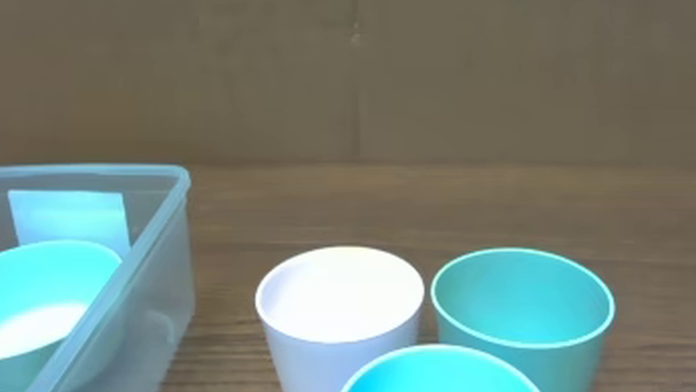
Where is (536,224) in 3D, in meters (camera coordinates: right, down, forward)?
(0.147, 0.022, 0.519)

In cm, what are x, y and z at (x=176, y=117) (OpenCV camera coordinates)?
(-17.4, -7.9, 65.3)

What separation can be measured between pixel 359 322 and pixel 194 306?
14.5 cm

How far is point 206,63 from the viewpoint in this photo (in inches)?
24.41

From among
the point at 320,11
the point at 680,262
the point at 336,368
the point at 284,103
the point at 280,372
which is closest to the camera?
the point at 336,368

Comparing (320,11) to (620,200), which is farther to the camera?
(320,11)

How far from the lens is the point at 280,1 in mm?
582

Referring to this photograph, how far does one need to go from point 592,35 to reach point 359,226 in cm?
25.4

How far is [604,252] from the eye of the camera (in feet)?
1.565

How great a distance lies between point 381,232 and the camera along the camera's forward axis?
0.519m

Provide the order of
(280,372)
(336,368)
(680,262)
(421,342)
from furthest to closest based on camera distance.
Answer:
1. (680,262)
2. (421,342)
3. (280,372)
4. (336,368)

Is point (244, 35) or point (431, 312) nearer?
point (431, 312)

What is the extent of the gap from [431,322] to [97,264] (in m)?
0.214

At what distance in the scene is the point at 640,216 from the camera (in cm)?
52.0

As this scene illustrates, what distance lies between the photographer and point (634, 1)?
1.764ft

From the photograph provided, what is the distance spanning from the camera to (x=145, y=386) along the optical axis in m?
0.346

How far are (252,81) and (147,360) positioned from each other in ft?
1.114

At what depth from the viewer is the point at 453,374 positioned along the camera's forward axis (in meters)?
0.262

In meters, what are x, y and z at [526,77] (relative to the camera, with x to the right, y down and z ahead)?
(0.156, -0.104, 0.580)

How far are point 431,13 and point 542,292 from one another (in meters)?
0.319

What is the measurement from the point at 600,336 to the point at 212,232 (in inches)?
13.46

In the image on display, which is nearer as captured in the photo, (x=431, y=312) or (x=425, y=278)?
(x=431, y=312)

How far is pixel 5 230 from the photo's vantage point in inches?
16.86
